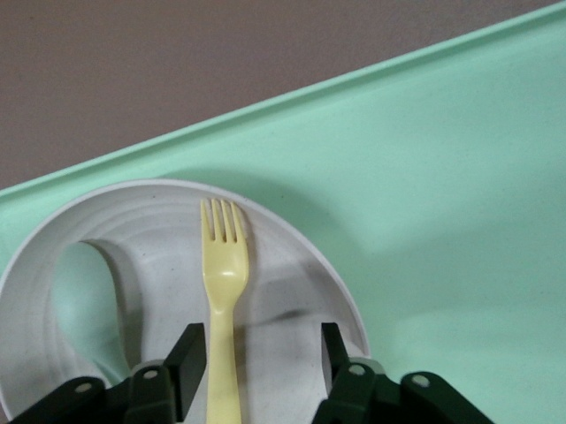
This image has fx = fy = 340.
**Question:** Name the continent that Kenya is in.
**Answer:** Kenya is in Africa.

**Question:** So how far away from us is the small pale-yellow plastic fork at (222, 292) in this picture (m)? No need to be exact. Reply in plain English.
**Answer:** The small pale-yellow plastic fork at (222, 292) lies at roughly 0.17 meters from the camera.

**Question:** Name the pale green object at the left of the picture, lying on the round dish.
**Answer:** A spoon.

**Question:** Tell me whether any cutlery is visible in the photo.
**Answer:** Yes, there is.

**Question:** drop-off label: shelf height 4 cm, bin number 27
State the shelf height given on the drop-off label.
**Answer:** The shelf height is 4 cm.

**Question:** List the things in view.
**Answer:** A plate, a fork, a spoon, a green tray, a brownish surface and black gripper fingers.

